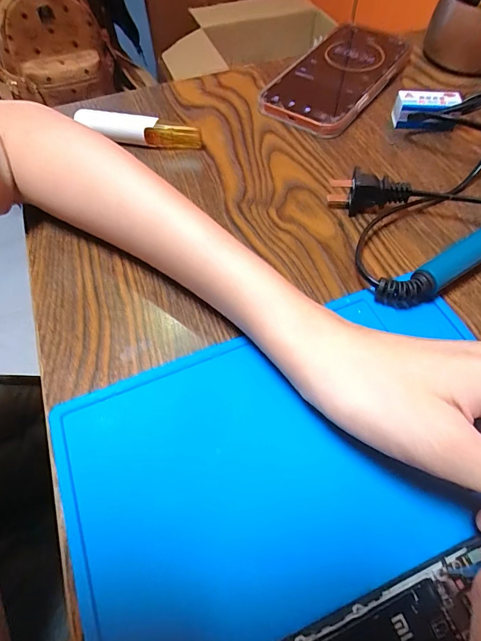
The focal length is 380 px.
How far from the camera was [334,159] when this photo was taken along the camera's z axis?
0.995 ft

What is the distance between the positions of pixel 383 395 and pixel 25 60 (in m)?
0.935

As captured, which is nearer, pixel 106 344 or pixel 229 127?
pixel 106 344

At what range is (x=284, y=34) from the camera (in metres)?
0.891

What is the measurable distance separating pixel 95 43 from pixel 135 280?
31.30 inches

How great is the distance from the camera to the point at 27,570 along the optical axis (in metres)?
0.340

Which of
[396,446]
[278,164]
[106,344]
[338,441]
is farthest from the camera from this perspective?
[278,164]

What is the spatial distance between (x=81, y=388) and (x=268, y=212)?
6.61 inches

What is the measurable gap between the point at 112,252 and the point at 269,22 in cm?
88.9

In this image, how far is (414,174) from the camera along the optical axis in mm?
292

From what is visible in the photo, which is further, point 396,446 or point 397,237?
point 397,237

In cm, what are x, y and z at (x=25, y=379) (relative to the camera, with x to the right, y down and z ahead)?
(-23.6, 6.5, 41.3)

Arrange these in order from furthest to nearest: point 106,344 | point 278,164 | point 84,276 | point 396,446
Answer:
point 278,164 > point 84,276 > point 106,344 > point 396,446

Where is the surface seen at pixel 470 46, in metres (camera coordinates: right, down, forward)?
(0.218, -0.260, 0.357)

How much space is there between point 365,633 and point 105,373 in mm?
165

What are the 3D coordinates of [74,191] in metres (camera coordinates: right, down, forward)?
(-0.100, -0.078, 0.227)

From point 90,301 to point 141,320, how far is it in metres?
0.038

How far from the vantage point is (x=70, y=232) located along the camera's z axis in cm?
26.1

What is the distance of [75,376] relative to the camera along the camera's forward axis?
0.208 meters

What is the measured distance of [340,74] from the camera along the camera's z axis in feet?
1.189

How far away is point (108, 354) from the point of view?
21.3cm

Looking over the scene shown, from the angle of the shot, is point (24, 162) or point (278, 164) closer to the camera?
point (24, 162)

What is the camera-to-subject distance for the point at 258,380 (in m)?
0.204
